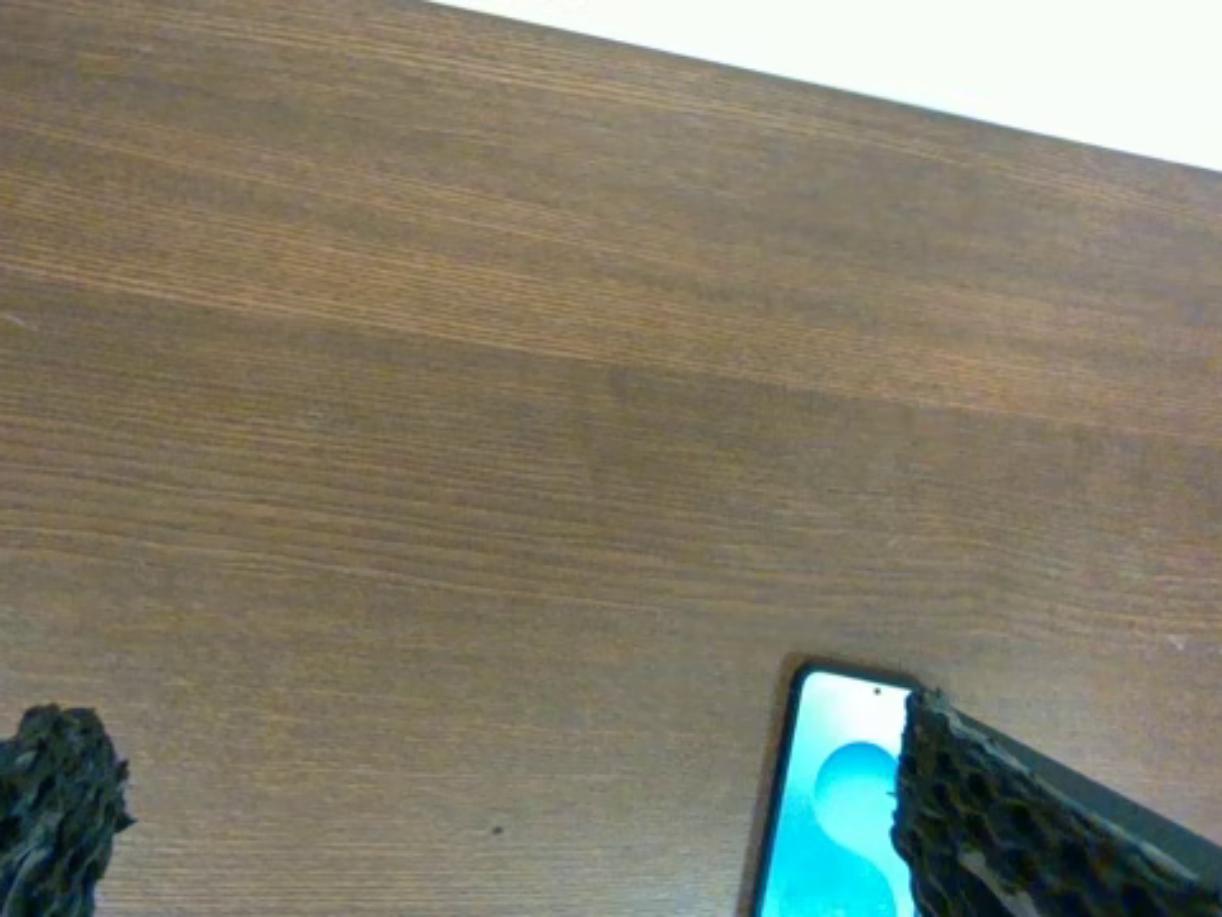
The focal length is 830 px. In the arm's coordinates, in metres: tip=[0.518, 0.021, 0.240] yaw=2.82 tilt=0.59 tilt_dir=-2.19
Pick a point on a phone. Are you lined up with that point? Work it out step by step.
Phone: at (831, 869)
Going straight down, the gripper lands at: (394, 607)
Error right in the picture ≈ 0.189 m
Error up in the picture ≈ -0.113 m
Picture right, in the arm's axes = (cos(yaw), sin(yaw)) = (cos(2.82), sin(2.82)) = (-0.949, 0.316)
Picture up, in the arm's axes = (-sin(yaw), cos(yaw)) = (-0.316, -0.949)
Move = error right * picture right + error up * picture up = 0.189 * (-0.949, 0.316) + (-0.113) * (-0.316, -0.949) = (-0.144, 0.167) m
New position = tip + move = (0.518, 0.021) + (-0.144, 0.167) = (0.374, 0.188) m
Length of the move = sqrt((-0.144)^2 + 0.167^2) = 0.221 m
Lined up (within 0.02 m)? 0.221 >= 0.02, so no
